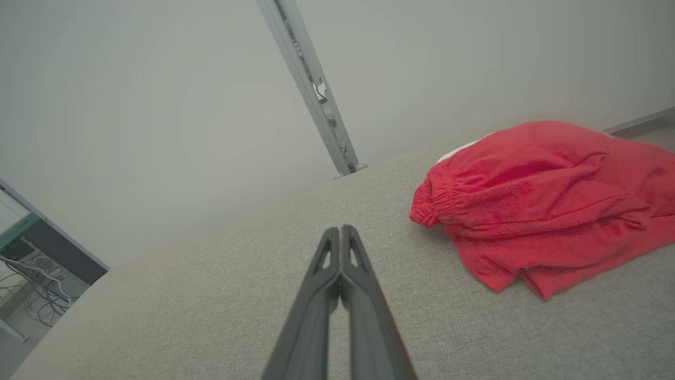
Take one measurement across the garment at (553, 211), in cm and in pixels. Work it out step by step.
Physical size: about 15.3 cm
Edges: (515, 126), (584, 278)
Size in pixels = sqrt((584 - 515)^2 + (278 - 126)^2) = 167 px
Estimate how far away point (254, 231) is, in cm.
45.0
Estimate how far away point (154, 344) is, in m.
0.32
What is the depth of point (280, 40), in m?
0.61
